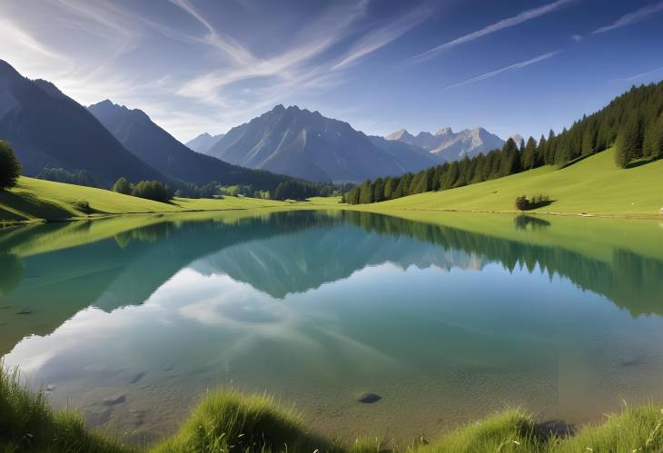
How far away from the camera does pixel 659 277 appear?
2545 centimetres

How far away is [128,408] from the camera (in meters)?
10.4

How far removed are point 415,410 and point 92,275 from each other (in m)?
30.0

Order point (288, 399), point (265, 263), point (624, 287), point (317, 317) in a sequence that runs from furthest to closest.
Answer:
point (265, 263) → point (624, 287) → point (317, 317) → point (288, 399)

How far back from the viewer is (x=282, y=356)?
14383 mm

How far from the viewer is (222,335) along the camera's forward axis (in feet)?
56.0

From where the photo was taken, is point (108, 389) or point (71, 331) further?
point (71, 331)

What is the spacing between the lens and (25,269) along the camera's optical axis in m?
32.1

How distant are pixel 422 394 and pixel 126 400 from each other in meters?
8.80

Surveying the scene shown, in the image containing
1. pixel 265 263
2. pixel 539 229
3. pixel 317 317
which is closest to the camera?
pixel 317 317

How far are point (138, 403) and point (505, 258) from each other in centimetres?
3416

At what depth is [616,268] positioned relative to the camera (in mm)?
29016

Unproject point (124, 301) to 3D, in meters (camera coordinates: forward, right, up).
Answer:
(23.09, -12.94, -4.72)

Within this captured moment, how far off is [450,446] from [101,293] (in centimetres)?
2536

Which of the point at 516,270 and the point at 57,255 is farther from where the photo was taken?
the point at 57,255

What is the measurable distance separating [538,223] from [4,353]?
7403 centimetres

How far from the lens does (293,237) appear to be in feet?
210

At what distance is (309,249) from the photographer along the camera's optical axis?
48.6 meters

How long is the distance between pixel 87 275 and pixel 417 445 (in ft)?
102

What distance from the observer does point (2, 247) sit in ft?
147

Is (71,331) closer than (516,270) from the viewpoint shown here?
Yes

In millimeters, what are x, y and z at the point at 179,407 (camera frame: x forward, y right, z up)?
(10523, -4342, -5159)

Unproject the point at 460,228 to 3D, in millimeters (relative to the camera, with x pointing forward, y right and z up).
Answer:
(65125, 22861, -321)
